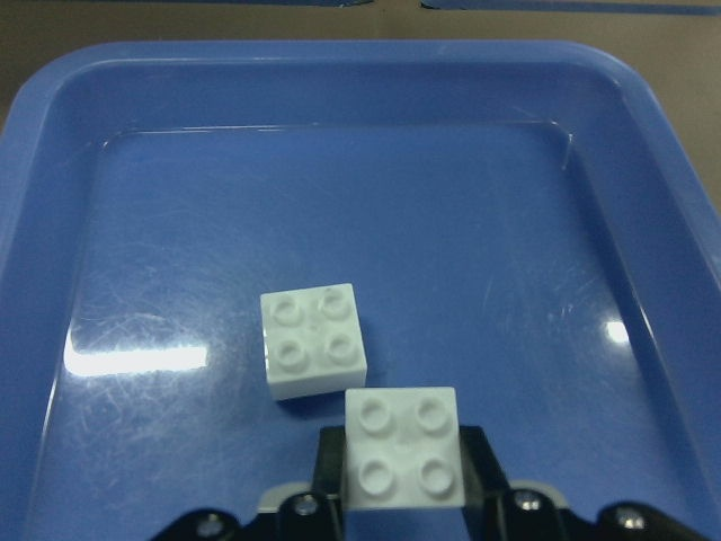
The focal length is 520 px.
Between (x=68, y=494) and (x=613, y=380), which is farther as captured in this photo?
(x=613, y=380)

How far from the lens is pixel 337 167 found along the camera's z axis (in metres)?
0.24

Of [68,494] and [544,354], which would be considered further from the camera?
[544,354]

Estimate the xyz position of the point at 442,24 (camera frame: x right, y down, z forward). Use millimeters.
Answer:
(45, -140, 298)

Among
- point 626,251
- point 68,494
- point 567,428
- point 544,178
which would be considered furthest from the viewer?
point 544,178

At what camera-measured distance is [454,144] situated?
24.8 cm

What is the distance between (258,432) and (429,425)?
0.06 meters

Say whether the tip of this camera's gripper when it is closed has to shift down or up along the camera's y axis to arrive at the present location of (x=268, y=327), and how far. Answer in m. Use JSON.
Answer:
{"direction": "up", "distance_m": 0.039}

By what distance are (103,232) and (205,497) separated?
11.3 cm

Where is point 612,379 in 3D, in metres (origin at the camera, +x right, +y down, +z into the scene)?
(0.092, 0.040, 0.193)

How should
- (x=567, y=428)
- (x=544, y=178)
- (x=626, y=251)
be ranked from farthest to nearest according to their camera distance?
(x=544, y=178)
(x=626, y=251)
(x=567, y=428)

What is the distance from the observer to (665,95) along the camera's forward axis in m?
0.28

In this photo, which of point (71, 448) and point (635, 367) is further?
point (635, 367)

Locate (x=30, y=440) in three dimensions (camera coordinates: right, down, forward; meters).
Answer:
(-0.106, 0.054, 0.167)

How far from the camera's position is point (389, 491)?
0.14 metres

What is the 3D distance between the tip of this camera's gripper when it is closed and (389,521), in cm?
2.2

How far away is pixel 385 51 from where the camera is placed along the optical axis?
0.23 metres

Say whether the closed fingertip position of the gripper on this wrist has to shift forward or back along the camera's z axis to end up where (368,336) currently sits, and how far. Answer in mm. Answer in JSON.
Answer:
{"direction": "forward", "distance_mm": 35}

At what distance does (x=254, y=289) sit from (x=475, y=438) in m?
0.10

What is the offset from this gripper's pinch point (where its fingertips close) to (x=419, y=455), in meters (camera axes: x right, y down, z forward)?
(0.004, -0.006, -0.014)

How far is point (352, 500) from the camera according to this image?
142 mm

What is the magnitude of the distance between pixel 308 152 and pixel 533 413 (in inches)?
5.72

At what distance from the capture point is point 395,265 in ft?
0.69

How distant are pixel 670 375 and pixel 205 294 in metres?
0.17

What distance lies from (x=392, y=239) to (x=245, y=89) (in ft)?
0.31

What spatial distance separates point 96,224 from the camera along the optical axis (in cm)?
21.3

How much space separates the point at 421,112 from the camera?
249 millimetres
